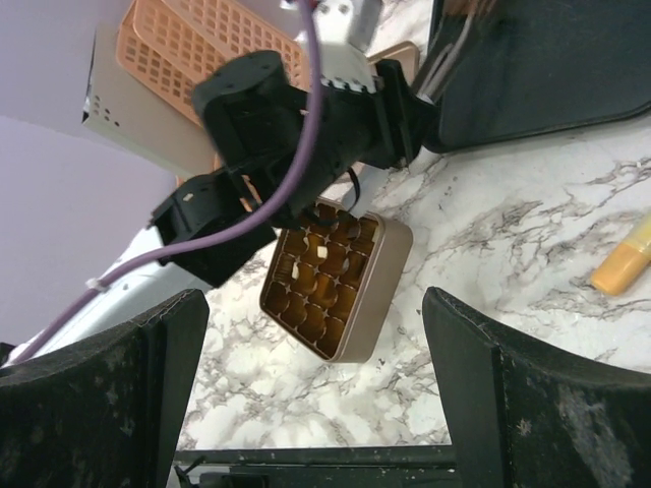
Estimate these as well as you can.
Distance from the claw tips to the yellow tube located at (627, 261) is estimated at 11.3 inches.
